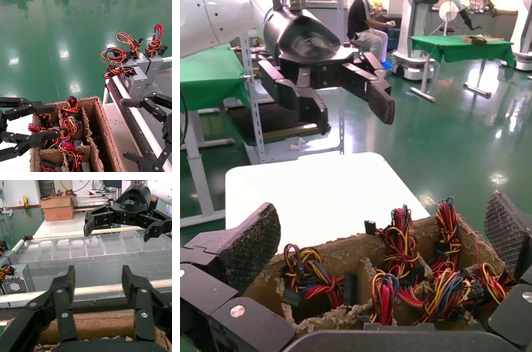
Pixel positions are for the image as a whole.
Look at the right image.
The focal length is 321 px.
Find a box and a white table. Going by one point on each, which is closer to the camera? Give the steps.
Box: at (346, 251), depth ≈ 46.5 cm
White table: at (311, 191), depth ≈ 96.7 cm
Comparison: 46.5 < 96.7
Closer: box
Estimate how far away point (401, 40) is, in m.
3.838
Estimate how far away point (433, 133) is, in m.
2.793
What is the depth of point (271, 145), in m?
1.785
